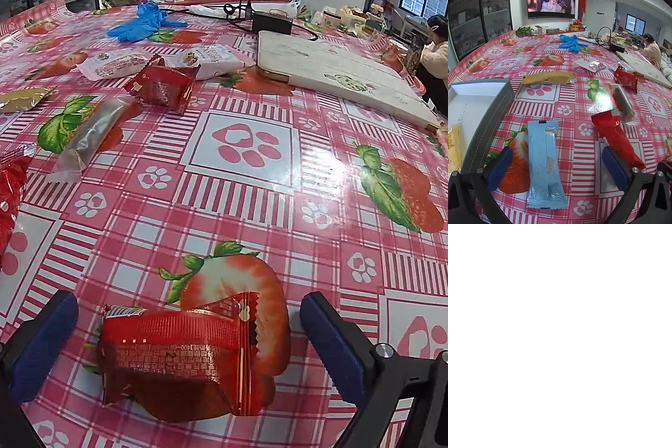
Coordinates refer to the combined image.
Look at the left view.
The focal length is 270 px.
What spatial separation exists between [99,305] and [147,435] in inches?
2.48

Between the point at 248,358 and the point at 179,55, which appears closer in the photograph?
the point at 248,358

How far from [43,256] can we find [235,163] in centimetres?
12.6

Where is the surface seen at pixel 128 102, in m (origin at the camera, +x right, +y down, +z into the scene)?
(-0.079, -0.105, 0.200)

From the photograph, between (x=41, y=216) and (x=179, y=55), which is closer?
(x=41, y=216)

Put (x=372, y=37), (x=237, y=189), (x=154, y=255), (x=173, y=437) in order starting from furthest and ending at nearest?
1. (x=372, y=37)
2. (x=237, y=189)
3. (x=154, y=255)
4. (x=173, y=437)

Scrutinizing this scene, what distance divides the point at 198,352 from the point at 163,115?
0.172 meters

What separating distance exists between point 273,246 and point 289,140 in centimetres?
9.0

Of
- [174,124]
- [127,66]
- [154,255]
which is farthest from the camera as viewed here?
[127,66]

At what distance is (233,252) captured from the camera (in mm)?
131

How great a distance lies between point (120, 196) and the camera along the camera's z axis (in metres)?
0.142

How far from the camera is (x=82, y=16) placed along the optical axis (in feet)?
1.451

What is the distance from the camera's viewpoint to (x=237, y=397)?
7.5 centimetres

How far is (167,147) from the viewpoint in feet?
0.552

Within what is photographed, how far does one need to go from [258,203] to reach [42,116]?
0.204 m

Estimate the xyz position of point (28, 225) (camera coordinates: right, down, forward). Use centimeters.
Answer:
(-11.3, 0.2, 12.4)

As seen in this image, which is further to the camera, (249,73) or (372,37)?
(372,37)

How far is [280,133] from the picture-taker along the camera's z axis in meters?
0.189

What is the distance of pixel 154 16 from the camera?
330 mm

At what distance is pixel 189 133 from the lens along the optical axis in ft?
0.586

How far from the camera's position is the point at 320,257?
0.443 feet

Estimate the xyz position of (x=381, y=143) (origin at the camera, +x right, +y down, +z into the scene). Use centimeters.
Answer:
(14.8, -7.1, 20.6)

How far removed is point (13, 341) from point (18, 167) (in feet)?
0.404
